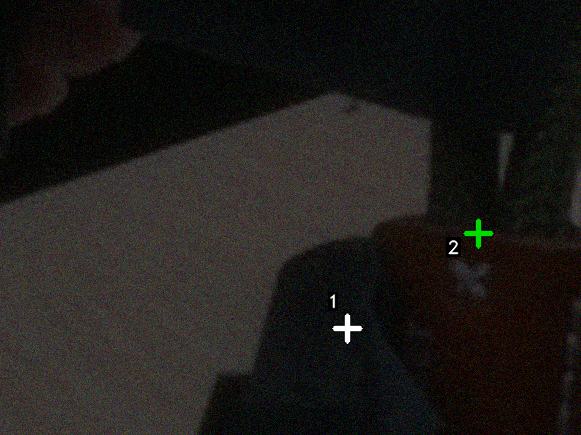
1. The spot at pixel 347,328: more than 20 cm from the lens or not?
nope
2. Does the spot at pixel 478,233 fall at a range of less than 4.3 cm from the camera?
nope
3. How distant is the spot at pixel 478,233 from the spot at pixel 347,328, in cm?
approx. 1.5 cm
